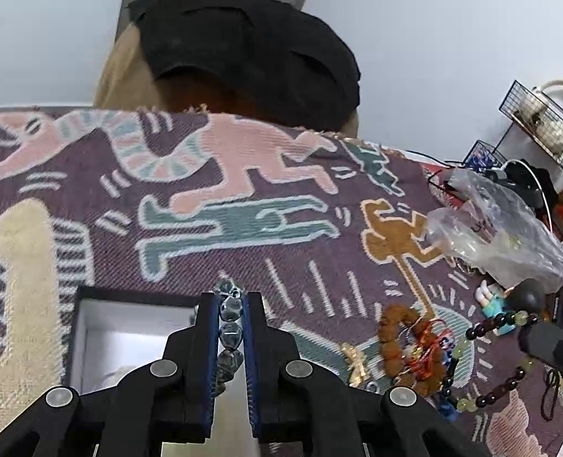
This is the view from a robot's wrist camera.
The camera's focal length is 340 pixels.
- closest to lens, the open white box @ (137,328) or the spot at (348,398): the spot at (348,398)
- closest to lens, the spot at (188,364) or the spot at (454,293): the spot at (188,364)
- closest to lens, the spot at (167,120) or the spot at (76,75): the spot at (167,120)
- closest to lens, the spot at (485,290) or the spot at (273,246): the spot at (273,246)
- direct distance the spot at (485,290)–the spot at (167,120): 493 mm
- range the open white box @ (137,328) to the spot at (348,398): 180 mm
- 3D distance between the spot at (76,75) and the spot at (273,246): 1543 mm
